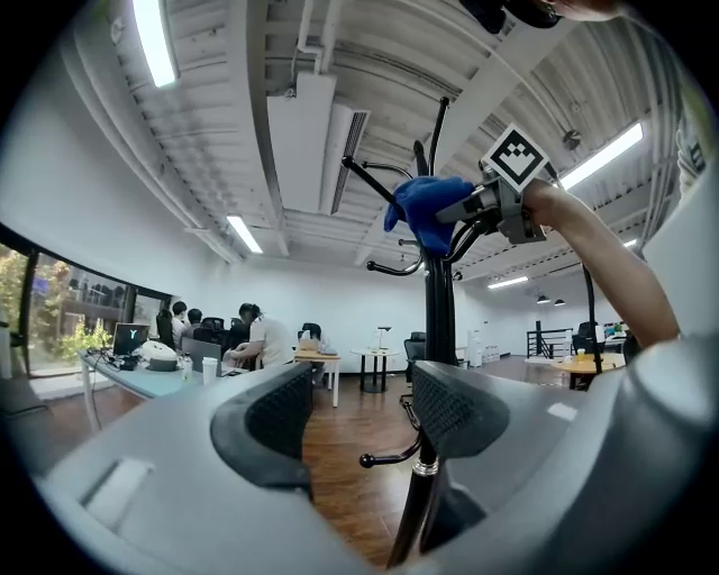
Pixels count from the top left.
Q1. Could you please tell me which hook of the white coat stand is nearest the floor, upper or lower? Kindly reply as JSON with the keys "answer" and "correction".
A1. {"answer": "the lower hook", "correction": "The coat stand is black, not white."}

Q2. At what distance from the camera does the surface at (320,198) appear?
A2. Approx. 1.93 meters.

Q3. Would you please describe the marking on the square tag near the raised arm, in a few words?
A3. A black-and-white blocky square pattern

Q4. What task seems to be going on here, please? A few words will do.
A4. Hanging or removing a blue item on a rack

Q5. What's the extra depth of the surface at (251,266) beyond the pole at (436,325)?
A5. Approx. 3.23 meters.

